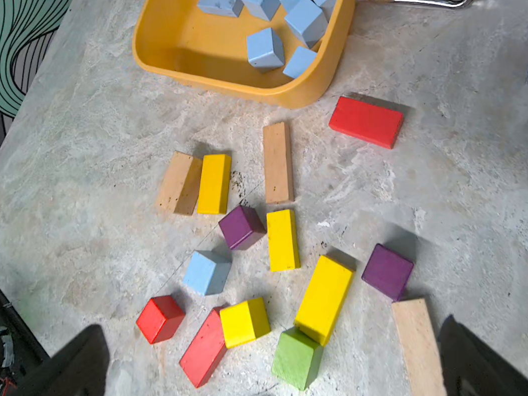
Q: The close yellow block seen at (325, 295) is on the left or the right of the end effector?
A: right
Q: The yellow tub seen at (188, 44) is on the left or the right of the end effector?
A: left
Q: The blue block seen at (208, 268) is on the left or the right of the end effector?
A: left
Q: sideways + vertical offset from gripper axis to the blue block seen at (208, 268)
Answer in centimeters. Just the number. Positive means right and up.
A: (-5.4, -14.6)
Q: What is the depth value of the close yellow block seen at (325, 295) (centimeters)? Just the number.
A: 28.2
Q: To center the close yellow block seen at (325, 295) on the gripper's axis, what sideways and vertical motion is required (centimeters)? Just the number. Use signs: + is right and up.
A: (4.9, -13.9)
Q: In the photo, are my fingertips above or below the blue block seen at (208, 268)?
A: below
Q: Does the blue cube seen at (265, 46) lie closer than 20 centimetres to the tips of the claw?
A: no
